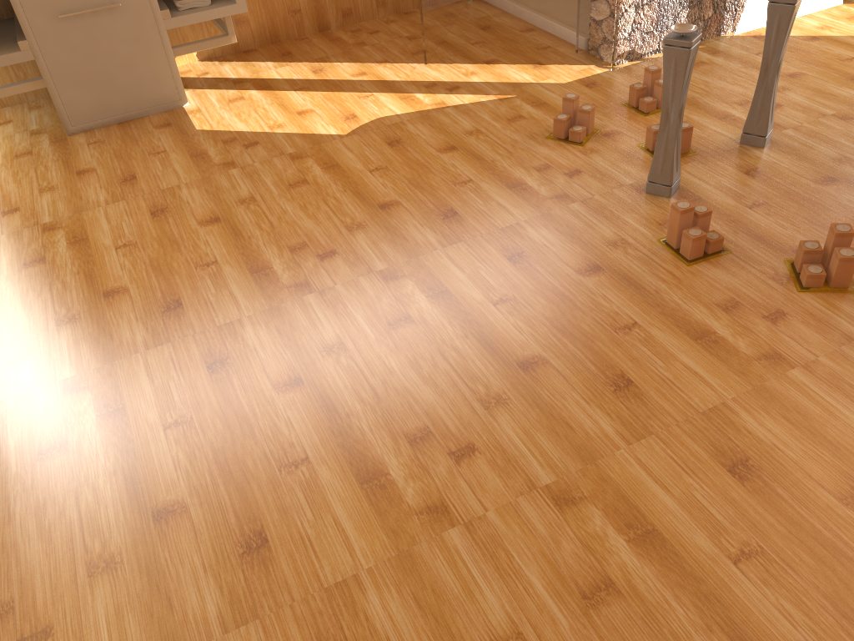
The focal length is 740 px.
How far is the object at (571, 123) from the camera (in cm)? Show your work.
Edge pixels: (573, 93), (573, 143)
Physical size ≈ 17.0 cm
Size in pixels = 143 − 93 = 50 px
Depth = focal length × physical size ÷ size in pixels = 740 × 17.0 ÷ 50 = 251.6 cm
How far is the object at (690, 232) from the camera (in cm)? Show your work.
Edge pixels: (660, 239), (723, 238)
Physical size ≈ 16.7 cm
Size in pixels = √((723 − 660)² + (239 − 238)²) = 63 px
Depth = focal length × physical size ÷ size in pixels = 740 × 16.7 ÷ 63 = 196.2 cm
